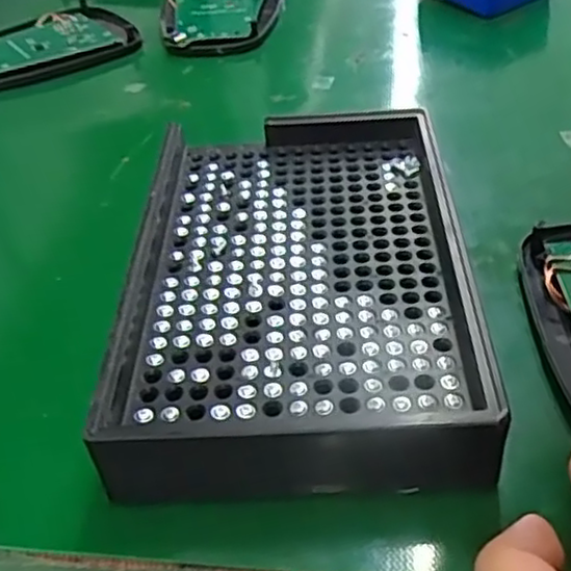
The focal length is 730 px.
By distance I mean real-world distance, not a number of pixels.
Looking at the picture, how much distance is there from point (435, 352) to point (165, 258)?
0.09m

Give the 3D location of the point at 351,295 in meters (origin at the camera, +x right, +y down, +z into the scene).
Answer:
(0.018, 0.003, 0.195)

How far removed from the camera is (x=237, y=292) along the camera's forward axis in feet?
0.66

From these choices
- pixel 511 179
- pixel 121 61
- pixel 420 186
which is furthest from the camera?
pixel 121 61

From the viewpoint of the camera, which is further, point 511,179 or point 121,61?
point 121,61

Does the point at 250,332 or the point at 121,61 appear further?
the point at 121,61

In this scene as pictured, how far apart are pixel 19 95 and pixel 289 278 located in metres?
0.21

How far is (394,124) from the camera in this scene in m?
0.25

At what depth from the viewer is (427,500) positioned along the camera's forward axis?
16.2 cm

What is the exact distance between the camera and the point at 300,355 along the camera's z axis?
0.593 ft

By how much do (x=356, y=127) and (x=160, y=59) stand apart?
151 mm

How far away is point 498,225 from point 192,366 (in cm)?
11.7

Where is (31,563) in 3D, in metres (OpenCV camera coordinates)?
(-0.055, 0.061, 0.159)

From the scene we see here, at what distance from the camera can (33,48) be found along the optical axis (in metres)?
0.36

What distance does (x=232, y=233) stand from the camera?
0.22 metres

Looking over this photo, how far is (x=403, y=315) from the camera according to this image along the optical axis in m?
0.19

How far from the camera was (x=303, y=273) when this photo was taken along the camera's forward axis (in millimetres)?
205

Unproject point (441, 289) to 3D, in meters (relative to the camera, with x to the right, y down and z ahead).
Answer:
(0.042, 0.001, 0.194)

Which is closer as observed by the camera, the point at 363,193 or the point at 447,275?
the point at 447,275

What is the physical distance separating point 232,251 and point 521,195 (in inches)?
4.19

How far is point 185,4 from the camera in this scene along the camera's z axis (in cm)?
39.3

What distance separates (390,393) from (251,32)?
247mm

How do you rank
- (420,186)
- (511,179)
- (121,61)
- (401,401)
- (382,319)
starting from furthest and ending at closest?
1. (121,61)
2. (511,179)
3. (420,186)
4. (382,319)
5. (401,401)
